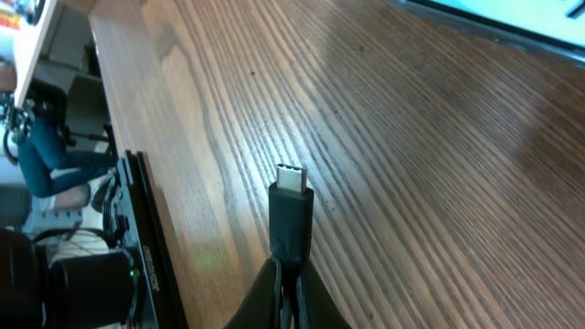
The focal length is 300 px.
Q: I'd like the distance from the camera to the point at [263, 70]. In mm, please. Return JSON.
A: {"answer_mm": 233}
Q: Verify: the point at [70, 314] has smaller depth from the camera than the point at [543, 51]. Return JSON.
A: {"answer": false}
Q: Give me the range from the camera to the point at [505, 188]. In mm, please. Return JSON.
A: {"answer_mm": 128}
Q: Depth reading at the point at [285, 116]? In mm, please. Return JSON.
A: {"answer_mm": 213}
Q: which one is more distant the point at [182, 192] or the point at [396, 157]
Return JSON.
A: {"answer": "point at [182, 192]"}
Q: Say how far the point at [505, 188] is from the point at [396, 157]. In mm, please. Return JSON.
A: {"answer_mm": 50}
